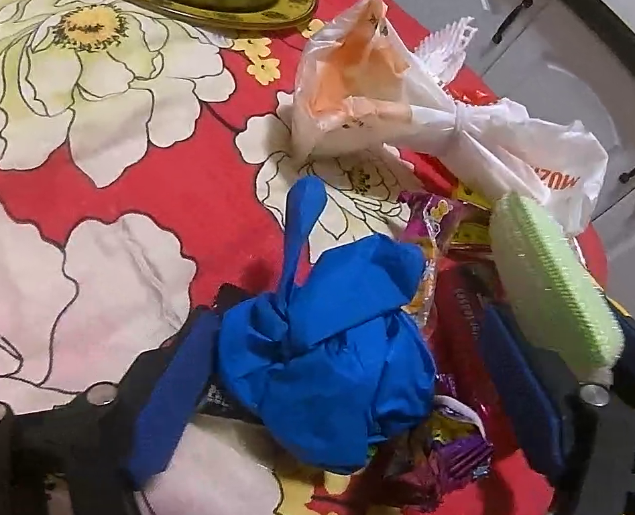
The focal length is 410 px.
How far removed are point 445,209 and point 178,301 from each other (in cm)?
12.3

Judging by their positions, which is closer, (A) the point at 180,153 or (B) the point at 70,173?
(B) the point at 70,173

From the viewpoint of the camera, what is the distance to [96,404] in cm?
7.6

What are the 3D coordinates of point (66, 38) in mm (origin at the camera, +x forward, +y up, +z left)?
(144, 96, 118)

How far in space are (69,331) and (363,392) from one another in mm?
88

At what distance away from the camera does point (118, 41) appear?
0.531 feet

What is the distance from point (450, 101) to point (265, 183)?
0.310 feet

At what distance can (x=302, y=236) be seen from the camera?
0.113 m

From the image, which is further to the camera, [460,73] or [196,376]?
[460,73]

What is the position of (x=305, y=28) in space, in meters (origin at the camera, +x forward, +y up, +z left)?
(0.260, 0.161, 0.010)

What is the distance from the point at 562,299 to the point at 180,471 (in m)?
0.128

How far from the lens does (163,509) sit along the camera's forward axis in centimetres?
9.6

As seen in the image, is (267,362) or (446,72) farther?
(446,72)

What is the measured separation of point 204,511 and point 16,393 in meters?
0.063

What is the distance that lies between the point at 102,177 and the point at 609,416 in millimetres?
170

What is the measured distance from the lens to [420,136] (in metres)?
0.183

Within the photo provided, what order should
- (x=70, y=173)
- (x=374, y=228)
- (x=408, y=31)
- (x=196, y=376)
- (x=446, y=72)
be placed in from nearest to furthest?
1. (x=196, y=376)
2. (x=70, y=173)
3. (x=374, y=228)
4. (x=446, y=72)
5. (x=408, y=31)

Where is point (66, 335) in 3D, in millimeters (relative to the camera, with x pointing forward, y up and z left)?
(108, -26, 77)

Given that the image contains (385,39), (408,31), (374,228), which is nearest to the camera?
(385,39)

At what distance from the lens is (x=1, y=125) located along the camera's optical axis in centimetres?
11.6

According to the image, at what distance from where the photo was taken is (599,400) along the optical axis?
7.3 centimetres

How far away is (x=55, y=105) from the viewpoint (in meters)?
0.132

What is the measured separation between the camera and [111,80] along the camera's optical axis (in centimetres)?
15.2
